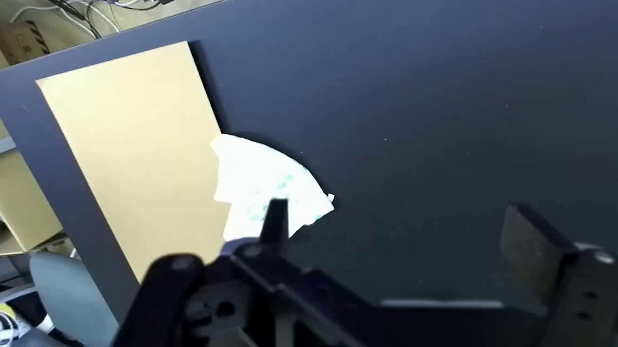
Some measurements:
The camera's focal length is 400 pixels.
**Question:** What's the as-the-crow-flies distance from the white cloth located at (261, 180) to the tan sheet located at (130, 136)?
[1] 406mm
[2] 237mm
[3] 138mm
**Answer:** 2

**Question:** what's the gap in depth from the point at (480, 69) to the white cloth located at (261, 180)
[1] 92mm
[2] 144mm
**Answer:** 2

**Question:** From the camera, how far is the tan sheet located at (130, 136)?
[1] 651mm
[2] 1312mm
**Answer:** 1

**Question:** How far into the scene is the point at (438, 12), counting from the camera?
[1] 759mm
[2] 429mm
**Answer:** 2

